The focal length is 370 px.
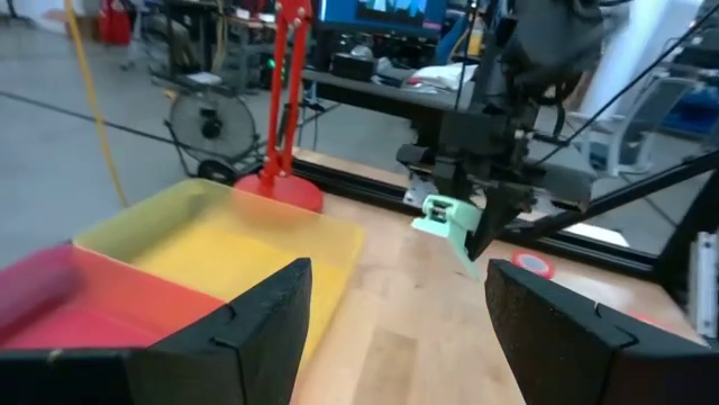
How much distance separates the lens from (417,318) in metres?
0.43

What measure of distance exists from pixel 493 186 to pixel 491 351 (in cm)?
19.5

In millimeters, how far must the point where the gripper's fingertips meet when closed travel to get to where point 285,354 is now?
41

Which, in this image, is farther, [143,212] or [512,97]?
[143,212]

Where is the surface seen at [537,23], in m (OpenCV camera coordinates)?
(0.133, -0.140, 0.275)

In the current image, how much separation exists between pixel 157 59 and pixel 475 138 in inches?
215.91

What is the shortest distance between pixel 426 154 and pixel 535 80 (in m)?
0.12

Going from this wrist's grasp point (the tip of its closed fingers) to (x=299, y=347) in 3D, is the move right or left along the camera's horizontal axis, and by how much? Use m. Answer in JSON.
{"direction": "left", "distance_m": 0.026}

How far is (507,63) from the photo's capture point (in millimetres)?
299

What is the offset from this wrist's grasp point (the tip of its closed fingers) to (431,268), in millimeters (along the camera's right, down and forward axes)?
(90, 69, 412)

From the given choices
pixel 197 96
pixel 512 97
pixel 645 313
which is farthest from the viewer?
pixel 197 96

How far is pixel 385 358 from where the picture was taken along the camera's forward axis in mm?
369

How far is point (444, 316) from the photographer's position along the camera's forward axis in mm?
437

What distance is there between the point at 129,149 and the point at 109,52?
11.189 feet

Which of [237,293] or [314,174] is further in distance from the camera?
[314,174]

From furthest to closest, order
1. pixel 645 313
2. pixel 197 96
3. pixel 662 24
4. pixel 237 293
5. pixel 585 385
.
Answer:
pixel 662 24
pixel 197 96
pixel 645 313
pixel 237 293
pixel 585 385

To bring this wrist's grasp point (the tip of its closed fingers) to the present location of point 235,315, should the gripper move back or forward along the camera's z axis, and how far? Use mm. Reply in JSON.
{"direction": "back", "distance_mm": 39}

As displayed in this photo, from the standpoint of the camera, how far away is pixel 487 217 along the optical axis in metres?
0.34

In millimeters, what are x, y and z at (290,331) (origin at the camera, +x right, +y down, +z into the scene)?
(-17, 29, 85)

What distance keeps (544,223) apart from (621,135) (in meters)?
2.41

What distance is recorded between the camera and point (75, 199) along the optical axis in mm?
1921

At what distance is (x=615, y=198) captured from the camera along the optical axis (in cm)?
55.7

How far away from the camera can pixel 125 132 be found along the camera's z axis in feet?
9.31

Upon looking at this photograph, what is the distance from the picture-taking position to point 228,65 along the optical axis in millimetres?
4478

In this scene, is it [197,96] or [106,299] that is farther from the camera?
[197,96]

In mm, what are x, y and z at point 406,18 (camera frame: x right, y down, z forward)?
(140, -600, 1155)

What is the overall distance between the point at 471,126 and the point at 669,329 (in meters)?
0.45
